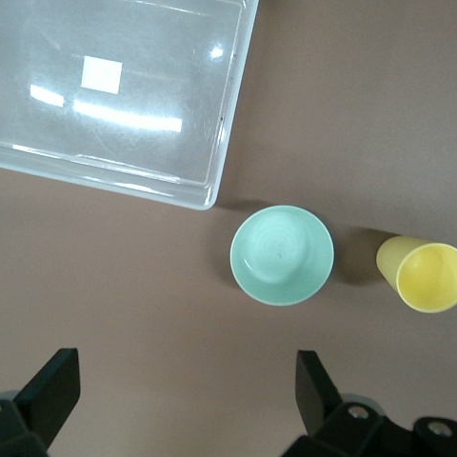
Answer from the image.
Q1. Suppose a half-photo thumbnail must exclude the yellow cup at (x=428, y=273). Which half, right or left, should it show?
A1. left

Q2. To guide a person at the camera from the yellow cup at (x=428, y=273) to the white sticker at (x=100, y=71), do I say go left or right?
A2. left

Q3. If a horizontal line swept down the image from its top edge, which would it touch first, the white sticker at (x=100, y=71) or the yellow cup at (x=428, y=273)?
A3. the white sticker

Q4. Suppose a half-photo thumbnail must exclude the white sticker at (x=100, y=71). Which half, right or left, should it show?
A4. right

